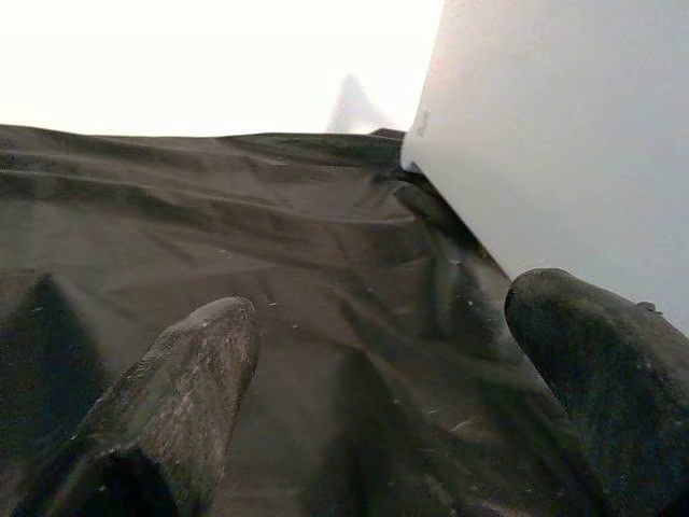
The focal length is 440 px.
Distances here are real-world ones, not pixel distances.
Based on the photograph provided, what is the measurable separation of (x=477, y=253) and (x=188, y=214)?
206 millimetres

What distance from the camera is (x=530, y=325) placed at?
0.305 ft

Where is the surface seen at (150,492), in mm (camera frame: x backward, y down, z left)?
(-60, 32, 28)

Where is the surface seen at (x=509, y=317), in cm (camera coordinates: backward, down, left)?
(-10.3, 1.3, -3.7)

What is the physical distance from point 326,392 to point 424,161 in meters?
0.285

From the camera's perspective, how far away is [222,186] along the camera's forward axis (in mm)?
360

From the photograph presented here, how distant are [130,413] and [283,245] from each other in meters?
0.236

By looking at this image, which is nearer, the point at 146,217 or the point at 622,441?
the point at 622,441

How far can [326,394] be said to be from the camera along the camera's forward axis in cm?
18.7

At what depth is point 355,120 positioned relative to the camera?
0.649 meters

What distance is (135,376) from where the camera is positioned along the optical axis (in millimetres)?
66

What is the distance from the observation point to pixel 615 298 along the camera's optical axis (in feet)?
0.254

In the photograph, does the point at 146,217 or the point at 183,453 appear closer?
the point at 183,453

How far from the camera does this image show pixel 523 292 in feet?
0.314

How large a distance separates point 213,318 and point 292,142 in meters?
0.426

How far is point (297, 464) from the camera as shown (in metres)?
0.157

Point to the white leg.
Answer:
[560, 139]
